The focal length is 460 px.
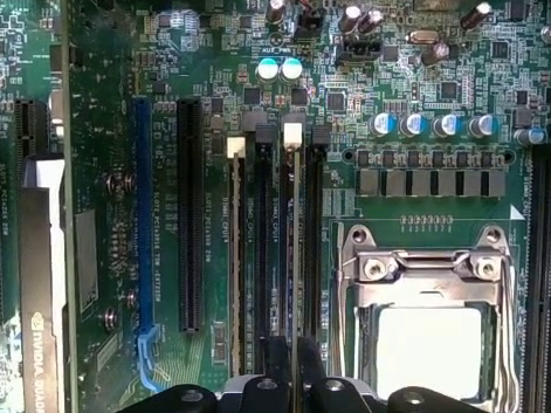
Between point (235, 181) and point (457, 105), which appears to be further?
point (457, 105)

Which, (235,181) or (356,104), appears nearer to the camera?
(235,181)

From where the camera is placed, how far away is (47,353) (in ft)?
0.370

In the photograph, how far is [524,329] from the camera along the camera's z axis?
0.196 metres

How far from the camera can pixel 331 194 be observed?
18.6 cm

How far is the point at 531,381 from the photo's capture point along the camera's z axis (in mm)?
196

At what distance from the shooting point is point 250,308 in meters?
0.184

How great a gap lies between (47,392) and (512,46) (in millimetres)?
205

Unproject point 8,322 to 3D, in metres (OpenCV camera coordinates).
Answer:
(-0.108, 0.047, 0.179)

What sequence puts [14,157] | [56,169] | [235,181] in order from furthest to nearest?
[14,157] > [235,181] > [56,169]

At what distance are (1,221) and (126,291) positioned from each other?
0.210 feet

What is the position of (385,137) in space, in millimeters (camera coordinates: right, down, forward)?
(44, -28, 187)

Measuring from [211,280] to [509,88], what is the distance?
5.66 inches

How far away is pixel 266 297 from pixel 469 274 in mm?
83

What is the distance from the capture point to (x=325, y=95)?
184mm

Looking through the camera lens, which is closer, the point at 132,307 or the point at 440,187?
the point at 132,307

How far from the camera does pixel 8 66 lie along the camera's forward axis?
17.4 centimetres

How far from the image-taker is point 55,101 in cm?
11.1

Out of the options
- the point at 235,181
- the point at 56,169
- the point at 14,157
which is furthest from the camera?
the point at 14,157

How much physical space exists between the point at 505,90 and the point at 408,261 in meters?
0.080

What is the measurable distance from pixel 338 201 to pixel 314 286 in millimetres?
35

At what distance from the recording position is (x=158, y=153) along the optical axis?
181 mm

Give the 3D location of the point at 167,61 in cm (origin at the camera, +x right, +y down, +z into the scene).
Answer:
(-4.2, -5.7, 17.9)
